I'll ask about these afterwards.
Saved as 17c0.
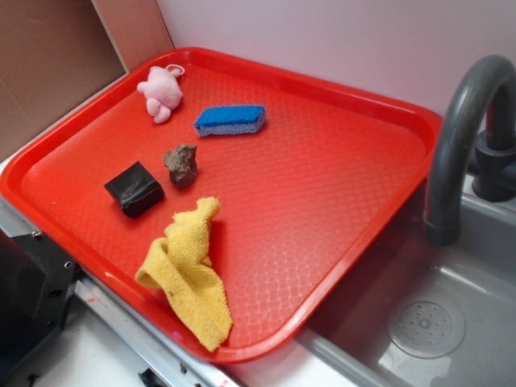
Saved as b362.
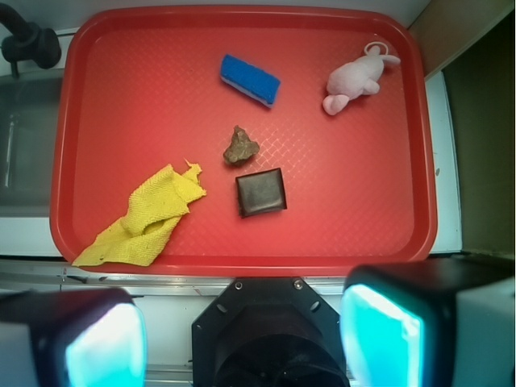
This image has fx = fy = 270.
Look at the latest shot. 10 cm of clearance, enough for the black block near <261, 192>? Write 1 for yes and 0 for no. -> 1
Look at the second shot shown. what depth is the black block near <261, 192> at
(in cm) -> 27.9
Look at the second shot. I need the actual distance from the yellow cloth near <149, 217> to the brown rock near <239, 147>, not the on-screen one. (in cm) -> 11.9
